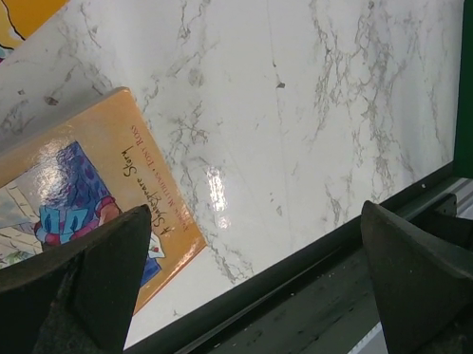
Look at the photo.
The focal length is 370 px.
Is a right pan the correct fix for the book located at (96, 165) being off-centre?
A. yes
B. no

B. no

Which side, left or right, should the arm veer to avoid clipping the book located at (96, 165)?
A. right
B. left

A. right

